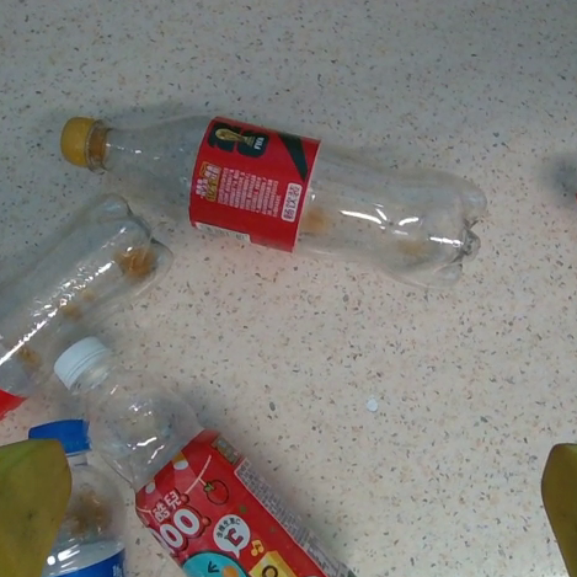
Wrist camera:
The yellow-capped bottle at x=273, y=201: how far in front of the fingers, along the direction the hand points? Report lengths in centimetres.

Estimated 19.1 cm.

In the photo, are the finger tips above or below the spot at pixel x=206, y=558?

The finger tips appear above the spot at pixel x=206, y=558 in the photo.

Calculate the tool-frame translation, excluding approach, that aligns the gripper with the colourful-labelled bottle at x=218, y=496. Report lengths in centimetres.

The gripper should go 4.2 cm to the left and 12.3 cm down.

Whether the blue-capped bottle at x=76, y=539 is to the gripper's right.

no

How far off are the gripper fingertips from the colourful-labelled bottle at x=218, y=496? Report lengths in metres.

Close to 0.161 m.

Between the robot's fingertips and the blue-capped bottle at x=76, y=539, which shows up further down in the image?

In the image, the blue-capped bottle at x=76, y=539 appears further down.

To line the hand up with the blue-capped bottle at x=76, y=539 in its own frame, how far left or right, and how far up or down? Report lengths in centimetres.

The in-plane displacement from the gripper axis to the blue-capped bottle at x=76, y=539 amounts to 11.3 cm to the left and 14.5 cm down.

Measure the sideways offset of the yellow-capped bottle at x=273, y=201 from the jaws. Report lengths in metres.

About 0.018 m to the left, I think.

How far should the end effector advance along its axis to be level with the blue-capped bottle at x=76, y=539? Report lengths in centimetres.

Something like 8.5 cm.

